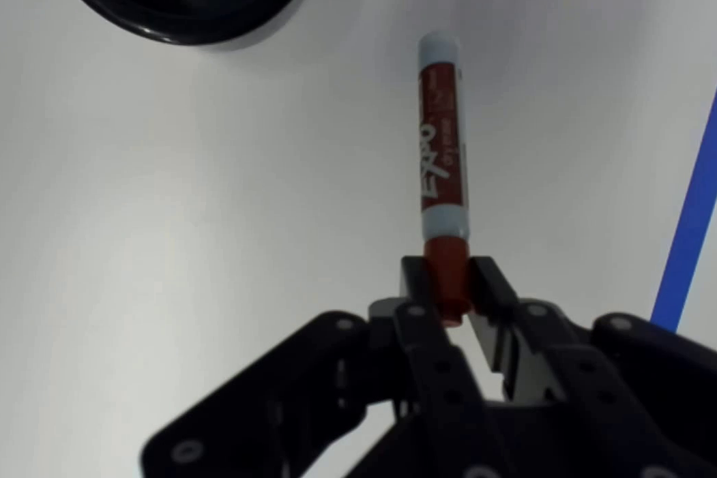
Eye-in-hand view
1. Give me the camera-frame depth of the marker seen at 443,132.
18 cm
